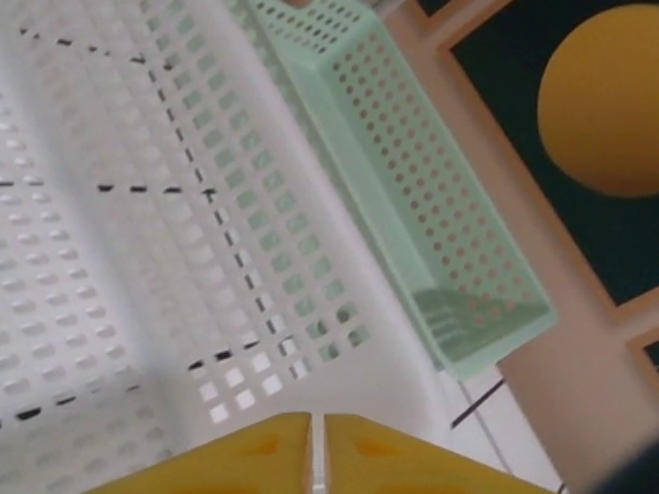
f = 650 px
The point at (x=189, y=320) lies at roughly 274 mm from the camera.
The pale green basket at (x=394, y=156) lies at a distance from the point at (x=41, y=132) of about 366 mm.
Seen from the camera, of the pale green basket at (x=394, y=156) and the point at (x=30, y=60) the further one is the pale green basket at (x=394, y=156).
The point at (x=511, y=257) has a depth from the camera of 555 mm.
